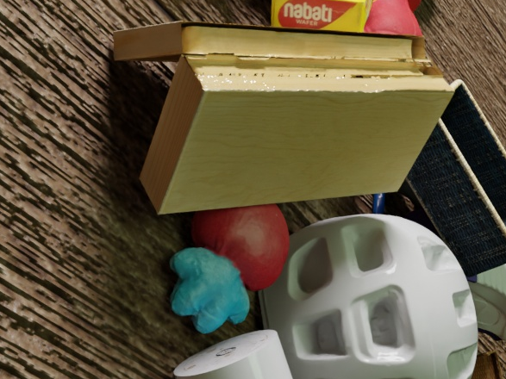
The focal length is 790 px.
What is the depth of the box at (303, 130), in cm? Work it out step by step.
Opposite edges: (157, 121), (451, 93)
True size ≈ 25.1 cm
Size in pixels = √((451 - 157)² + (121 - 93)²) = 295 px
Distance from the camera = focal length · true size / size in pixels = 790 · 25.1 / 295 = 67.2 cm
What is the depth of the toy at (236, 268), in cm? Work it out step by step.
Opposite edges: (212, 210), (212, 332)
True size ≈ 10.2 cm
Size in pixels = 332 - 210 = 122 px
Distance from the camera = focal length · true size / size in pixels = 790 · 10.2 / 122 = 66.0 cm
